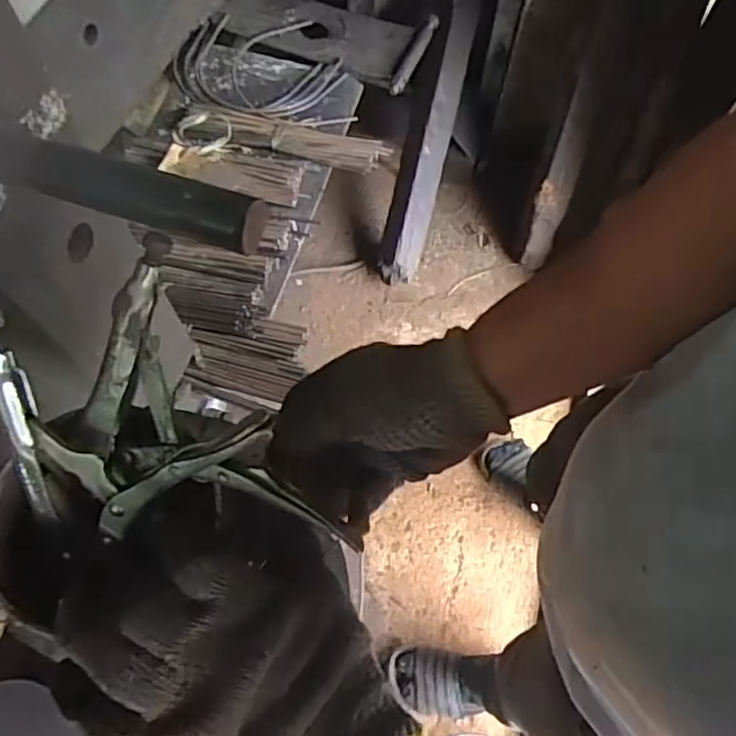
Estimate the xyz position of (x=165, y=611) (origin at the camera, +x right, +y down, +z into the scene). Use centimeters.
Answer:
(-8.6, 10.4, 26.8)

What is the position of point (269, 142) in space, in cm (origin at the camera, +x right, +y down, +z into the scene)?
(-16.4, -37.5, 104.6)

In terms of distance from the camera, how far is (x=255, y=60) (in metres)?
1.128

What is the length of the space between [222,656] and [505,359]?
0.667ft

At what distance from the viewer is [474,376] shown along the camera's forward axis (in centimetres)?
33.3

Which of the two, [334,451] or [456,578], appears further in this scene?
[456,578]

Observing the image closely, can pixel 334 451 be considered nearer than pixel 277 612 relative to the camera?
No

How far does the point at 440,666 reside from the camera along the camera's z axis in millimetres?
1089

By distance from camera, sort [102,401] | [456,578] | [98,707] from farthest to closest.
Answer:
[456,578] > [102,401] > [98,707]

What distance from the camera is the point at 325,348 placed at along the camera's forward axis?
1338mm

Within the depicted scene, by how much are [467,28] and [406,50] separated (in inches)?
6.75

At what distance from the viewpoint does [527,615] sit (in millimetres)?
1153

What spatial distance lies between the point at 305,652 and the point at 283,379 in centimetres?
60.6

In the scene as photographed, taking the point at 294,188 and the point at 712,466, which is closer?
the point at 712,466

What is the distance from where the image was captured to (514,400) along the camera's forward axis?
0.348m

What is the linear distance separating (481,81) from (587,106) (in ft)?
0.775

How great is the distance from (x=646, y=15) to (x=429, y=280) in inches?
25.42

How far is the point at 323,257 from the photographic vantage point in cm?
139.9

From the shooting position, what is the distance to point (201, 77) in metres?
1.104

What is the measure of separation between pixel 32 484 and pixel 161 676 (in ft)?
0.370

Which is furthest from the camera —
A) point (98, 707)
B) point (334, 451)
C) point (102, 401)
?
point (334, 451)

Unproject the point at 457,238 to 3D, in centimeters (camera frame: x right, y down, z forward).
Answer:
(21.1, -30.5, 147.7)

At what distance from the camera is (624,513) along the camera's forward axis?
0.275m
